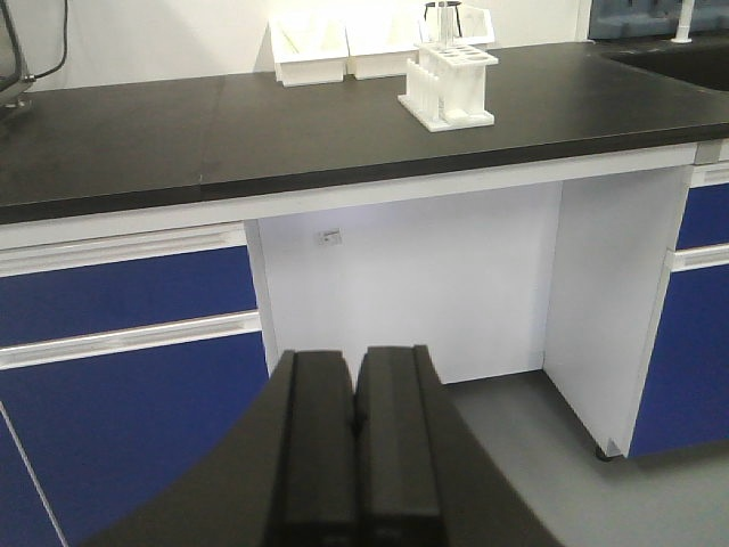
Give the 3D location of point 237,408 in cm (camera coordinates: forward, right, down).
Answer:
(89.2, -18.1, 25.4)

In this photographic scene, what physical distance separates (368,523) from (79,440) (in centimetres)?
94.5

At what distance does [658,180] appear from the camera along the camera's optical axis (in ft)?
2.975

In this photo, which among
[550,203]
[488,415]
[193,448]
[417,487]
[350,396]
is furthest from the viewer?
[488,415]

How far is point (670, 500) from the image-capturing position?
1.098 meters

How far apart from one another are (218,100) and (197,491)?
43.92 inches

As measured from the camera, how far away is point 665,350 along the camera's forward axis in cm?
98.9

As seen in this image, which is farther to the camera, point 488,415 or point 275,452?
point 488,415

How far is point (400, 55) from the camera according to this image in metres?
1.194

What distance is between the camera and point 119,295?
2.569 ft

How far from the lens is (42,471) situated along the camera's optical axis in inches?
35.09

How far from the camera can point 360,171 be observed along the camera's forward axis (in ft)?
2.425

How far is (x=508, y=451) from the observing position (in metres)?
1.240

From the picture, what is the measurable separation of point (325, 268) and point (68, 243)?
579 mm

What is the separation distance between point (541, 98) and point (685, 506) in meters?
0.826

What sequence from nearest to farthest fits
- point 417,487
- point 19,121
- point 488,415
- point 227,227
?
point 417,487
point 227,227
point 19,121
point 488,415

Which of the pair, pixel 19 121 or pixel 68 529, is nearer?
pixel 68 529

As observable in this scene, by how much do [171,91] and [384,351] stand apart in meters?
1.233

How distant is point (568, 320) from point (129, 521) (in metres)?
1.323

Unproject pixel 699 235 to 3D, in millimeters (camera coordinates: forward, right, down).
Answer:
(889, 548, -21)

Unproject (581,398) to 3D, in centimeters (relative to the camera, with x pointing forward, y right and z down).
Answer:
(127.2, 51.8, 33.8)

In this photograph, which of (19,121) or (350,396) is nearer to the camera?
(350,396)

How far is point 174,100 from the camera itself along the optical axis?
1137 mm
